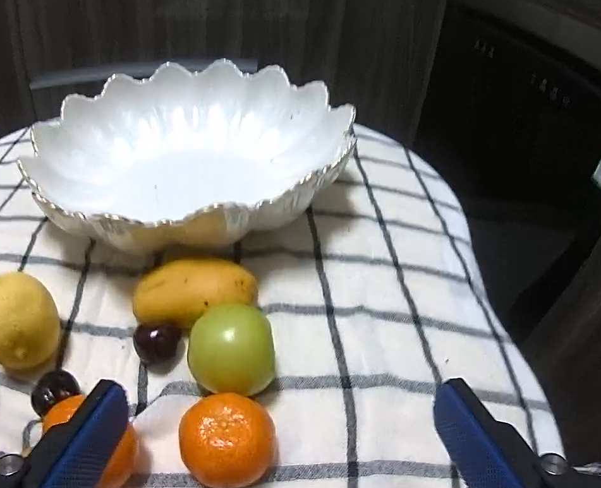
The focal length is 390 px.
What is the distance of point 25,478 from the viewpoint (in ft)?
0.18

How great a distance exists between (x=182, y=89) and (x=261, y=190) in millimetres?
177

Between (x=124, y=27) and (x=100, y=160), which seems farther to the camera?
(x=124, y=27)

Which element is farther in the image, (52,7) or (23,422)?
(52,7)

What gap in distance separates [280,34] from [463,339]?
2.535 feet

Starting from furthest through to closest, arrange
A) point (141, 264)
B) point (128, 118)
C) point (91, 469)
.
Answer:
point (128, 118), point (141, 264), point (91, 469)

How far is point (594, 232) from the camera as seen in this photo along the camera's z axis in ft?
1.24

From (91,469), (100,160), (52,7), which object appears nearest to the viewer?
(91,469)

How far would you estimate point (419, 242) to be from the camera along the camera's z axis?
31.5cm

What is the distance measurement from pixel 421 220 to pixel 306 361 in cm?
18.1

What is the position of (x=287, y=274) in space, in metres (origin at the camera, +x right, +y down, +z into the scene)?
(-0.009, 0.022, 0.274)

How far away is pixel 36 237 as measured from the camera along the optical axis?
0.28 m

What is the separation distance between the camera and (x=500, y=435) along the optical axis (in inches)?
2.97

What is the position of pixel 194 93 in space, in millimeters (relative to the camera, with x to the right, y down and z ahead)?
(-117, -172, 407)

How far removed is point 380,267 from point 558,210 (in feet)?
1.12

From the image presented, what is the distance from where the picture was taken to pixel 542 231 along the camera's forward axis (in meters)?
0.49

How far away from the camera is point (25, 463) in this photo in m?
0.06

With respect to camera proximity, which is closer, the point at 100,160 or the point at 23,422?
the point at 23,422

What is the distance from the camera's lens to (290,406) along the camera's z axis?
199 mm

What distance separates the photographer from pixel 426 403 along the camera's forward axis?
206 mm

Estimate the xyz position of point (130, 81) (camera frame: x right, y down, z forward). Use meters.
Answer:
(-0.186, -0.185, 0.378)

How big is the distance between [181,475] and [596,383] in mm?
459

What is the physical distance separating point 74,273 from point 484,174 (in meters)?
0.65
